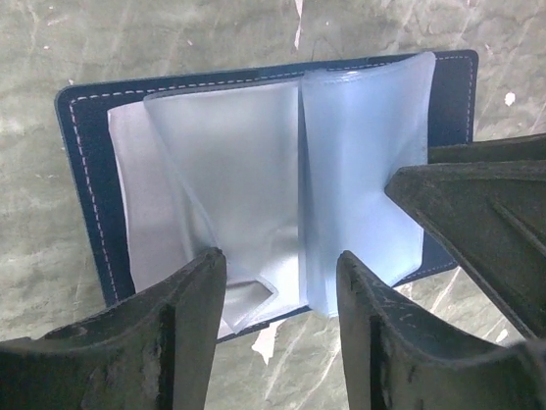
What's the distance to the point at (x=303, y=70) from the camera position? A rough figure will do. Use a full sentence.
The z-distance from the camera to the point at (x=303, y=70) is 15 cm.
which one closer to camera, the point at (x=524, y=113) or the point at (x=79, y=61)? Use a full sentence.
Between the point at (x=524, y=113) and the point at (x=79, y=61), the one more in the foreground is the point at (x=79, y=61).
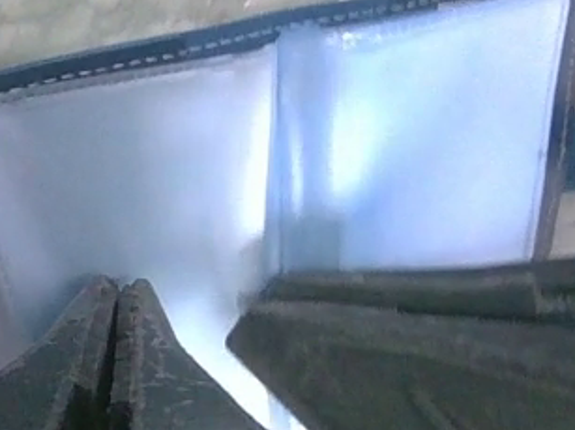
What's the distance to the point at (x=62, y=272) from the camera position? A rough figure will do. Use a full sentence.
The z-distance from the camera to the point at (x=62, y=272) is 14 cm.
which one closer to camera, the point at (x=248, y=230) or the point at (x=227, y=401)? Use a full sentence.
Between the point at (x=248, y=230) and the point at (x=227, y=401), the one more in the foreground is the point at (x=227, y=401).
